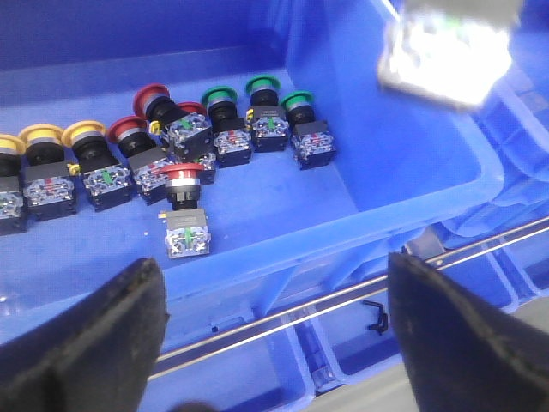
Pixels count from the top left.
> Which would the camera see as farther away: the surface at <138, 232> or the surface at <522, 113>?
The surface at <138, 232>.
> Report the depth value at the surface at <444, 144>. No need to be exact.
299 millimeters.
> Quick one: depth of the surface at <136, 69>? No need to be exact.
462 millimeters.
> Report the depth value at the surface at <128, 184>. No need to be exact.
368 millimeters.
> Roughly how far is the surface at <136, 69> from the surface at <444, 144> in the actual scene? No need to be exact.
331 millimeters.
